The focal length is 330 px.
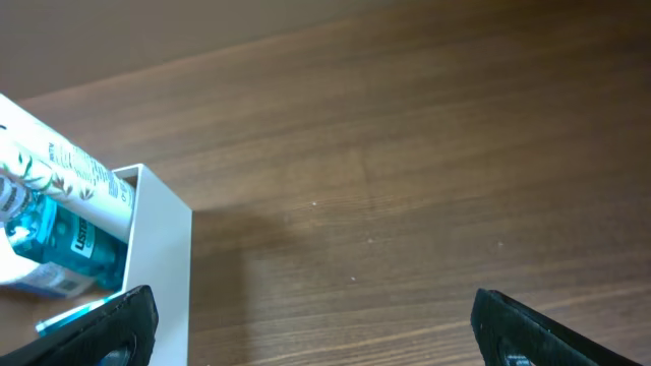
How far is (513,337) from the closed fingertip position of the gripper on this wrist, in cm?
4.8

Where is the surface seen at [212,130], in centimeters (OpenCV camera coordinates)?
(-15.9, -7.4, 47.6)

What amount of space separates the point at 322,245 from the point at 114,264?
21.2 centimetres

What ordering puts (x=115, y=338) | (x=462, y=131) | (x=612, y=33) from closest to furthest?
(x=115, y=338), (x=462, y=131), (x=612, y=33)

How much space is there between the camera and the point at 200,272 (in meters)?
0.361

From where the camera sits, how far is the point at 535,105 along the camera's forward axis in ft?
1.363

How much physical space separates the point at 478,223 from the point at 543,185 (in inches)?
3.43

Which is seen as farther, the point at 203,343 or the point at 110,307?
the point at 203,343

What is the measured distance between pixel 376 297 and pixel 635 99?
15.65 inches

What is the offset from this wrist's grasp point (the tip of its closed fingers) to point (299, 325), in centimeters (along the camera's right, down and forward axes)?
(-2.2, 10.3, 22.2)

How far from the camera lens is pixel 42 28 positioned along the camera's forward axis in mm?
501

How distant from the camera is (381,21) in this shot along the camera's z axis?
21.87 inches

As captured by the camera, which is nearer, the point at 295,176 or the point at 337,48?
the point at 295,176

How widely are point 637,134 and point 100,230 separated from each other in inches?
22.95

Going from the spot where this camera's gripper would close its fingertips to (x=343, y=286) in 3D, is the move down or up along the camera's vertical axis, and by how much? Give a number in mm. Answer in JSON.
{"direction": "down", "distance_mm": 69}

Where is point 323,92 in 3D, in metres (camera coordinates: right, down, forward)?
(0.002, -0.132, 0.485)

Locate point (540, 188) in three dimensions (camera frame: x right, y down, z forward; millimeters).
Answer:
(236, 7, 355)

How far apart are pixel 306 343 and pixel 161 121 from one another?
0.390 metres

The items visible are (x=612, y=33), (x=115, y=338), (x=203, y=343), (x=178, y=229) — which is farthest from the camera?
(x=612, y=33)

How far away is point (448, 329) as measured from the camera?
0.296 m

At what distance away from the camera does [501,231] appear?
337 mm

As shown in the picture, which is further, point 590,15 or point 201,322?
point 590,15

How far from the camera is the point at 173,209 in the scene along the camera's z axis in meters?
0.362

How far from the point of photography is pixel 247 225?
38.4 cm

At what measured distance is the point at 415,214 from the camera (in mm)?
360

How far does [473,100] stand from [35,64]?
69.1 centimetres

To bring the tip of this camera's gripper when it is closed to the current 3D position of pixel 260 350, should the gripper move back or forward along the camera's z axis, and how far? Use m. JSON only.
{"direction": "forward", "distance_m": 0.215}
